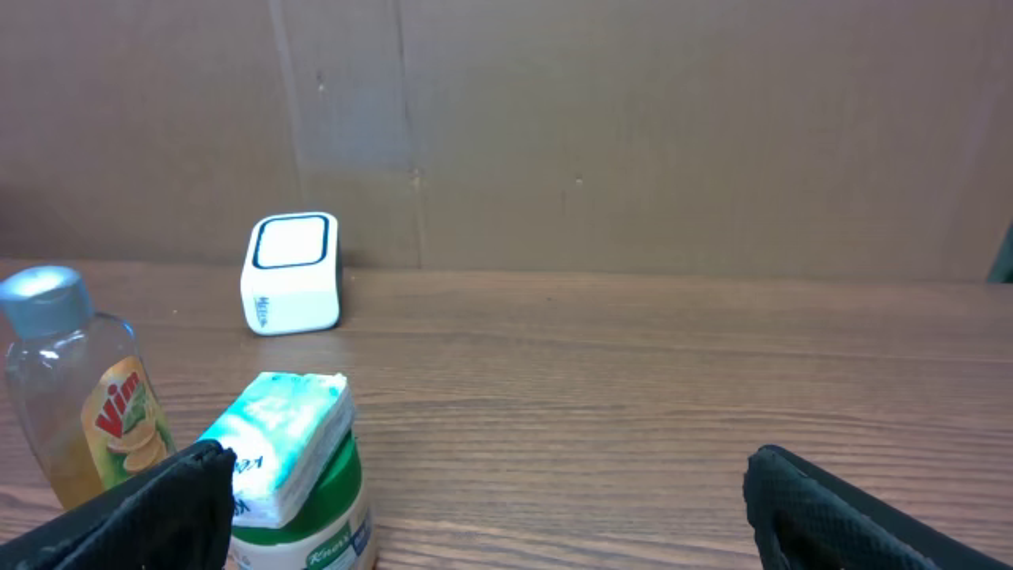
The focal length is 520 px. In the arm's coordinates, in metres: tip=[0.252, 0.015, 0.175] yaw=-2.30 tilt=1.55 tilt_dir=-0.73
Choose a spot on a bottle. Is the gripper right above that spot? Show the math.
Bottle: at (83, 395)
Spot straight below the gripper: below the image
Offset right in the image ≈ -0.210 m
Offset up in the image ≈ 0.132 m
Image right, in the arm's axes = (cos(yaw), sin(yaw)) = (cos(-2.30), sin(-2.30)) = (-0.666, -0.746)
Image up, in the arm's axes = (-sin(yaw), cos(yaw)) = (0.746, -0.666)
Move = offset right · image right + offset up · image up = -0.210 · (-0.666, -0.746) + 0.132 · (0.746, -0.666) = (0.238, 0.069) m
Goal = tip + move = (0.252, 0.015) + (0.238, 0.069) = (0.490, 0.084) m
Length of the move = √(0.238² + 0.069²) = 0.248 m
Lined up (within 0.02 m)? 0.248 ≥ 0.02, so no
